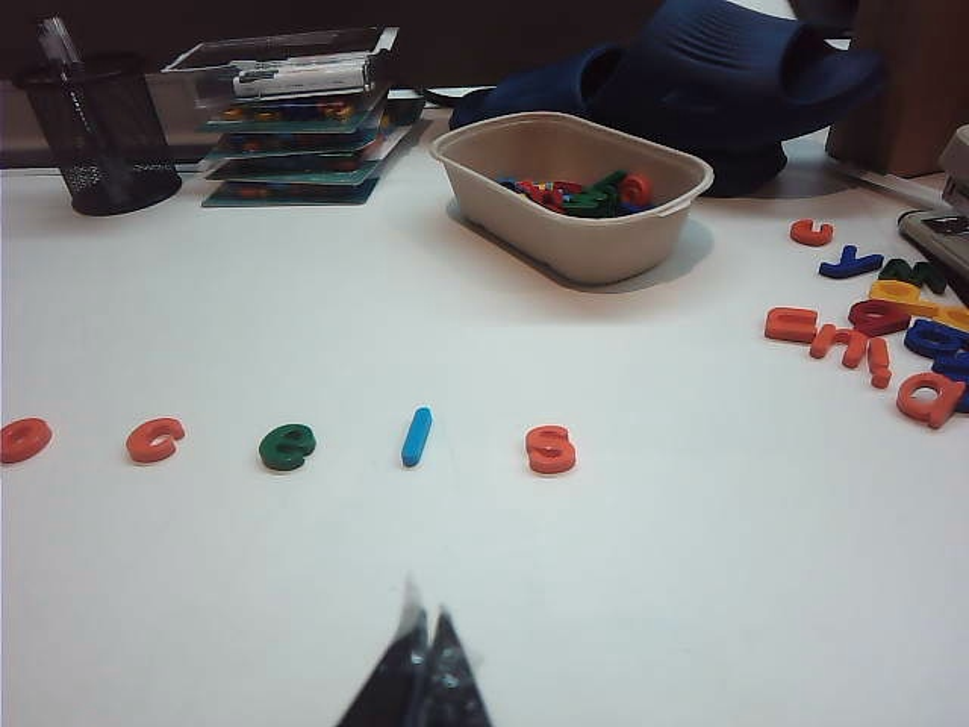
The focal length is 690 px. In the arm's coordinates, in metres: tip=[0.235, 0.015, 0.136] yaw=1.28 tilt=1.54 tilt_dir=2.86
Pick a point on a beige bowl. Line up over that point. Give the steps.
Beige bowl: at (576, 199)
Going straight down, the gripper lands: below the picture
Error right in the picture ≈ 0.048 m
Error up in the picture ≈ 0.371 m
Picture right, in the arm's axes = (cos(yaw), sin(yaw)) = (cos(1.28), sin(1.28)) = (0.287, 0.958)
Picture up, in the arm's axes = (-sin(yaw), cos(yaw)) = (-0.958, 0.287)
Move = error right × picture right + error up × picture up = 0.048 × (0.287, 0.958) + 0.371 × (-0.958, 0.287) = (-0.342, 0.152) m
New position = tip + move = (0.235, 0.015) + (-0.342, 0.152) = (-0.107, 0.167) m
Length of the move = √((-0.342)² + 0.152²) = 0.374 m
Already lined up (within 0.02 m)? 0.374 ≥ 0.02, so no
